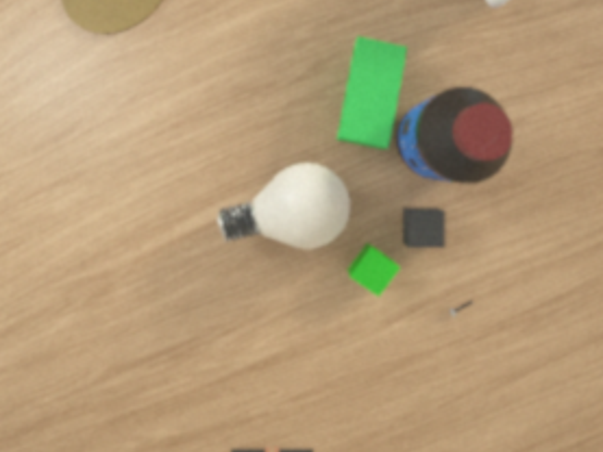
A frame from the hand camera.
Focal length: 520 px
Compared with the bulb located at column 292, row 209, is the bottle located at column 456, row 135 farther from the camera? no
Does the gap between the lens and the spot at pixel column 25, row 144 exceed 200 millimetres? yes
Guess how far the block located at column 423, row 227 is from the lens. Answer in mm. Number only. 357
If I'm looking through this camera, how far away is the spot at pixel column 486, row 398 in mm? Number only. 399
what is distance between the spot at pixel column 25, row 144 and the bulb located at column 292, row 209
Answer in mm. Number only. 234
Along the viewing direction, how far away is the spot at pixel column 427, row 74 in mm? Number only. 371
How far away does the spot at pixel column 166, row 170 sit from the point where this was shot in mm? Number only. 383
